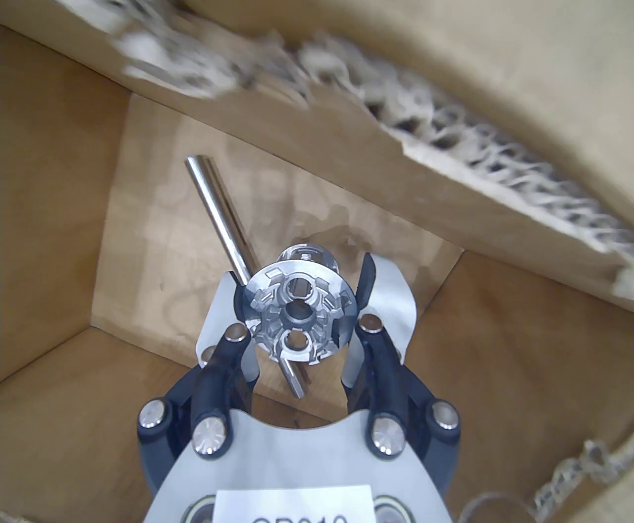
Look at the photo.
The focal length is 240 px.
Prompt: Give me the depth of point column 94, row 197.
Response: Roughly 17.9 cm from the viewpoint.

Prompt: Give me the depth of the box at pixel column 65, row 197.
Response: Roughly 15.9 cm from the viewpoint.

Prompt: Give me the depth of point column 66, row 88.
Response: Roughly 12.8 cm from the viewpoint.

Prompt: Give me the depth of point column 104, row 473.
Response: Roughly 14.5 cm from the viewpoint.

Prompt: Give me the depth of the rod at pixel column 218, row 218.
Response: Roughly 18.1 cm from the viewpoint.

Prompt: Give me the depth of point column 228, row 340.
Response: Roughly 8.4 cm from the viewpoint.

